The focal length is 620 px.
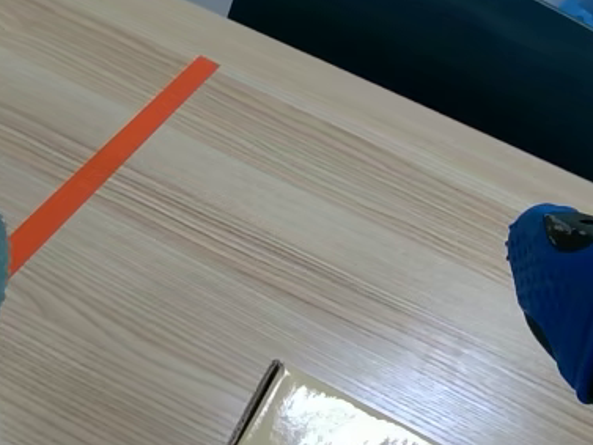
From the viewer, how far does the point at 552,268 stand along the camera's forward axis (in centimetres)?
9.7

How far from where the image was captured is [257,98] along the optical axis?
0.49 metres

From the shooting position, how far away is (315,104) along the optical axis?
498mm

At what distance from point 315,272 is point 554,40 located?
1.026 feet

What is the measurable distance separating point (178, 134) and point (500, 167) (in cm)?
25.5

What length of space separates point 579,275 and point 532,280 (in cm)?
1.3

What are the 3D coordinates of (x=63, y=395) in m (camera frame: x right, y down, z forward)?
(-0.121, 0.090, 0.325)

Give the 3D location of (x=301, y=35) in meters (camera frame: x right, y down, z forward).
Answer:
(0.005, -0.176, 0.575)

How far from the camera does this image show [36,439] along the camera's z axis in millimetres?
310

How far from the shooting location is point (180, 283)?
14.83 inches

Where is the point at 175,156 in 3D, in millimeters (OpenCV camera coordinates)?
(-85, -47, 437)

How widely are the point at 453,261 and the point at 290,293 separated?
0.12m

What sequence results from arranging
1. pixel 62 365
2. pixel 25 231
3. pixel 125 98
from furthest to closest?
pixel 125 98 → pixel 25 231 → pixel 62 365

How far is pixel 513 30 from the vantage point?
0.53 metres

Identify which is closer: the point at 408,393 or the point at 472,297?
the point at 408,393

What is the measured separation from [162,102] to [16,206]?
0.14 metres

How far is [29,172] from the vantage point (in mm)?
406

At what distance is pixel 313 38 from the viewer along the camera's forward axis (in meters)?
0.57

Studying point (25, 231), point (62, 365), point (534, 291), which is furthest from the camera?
point (25, 231)

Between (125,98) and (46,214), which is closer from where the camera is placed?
(46,214)

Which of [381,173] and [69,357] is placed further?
[381,173]

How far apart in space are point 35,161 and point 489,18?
39.3cm

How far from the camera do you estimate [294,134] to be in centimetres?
47.2
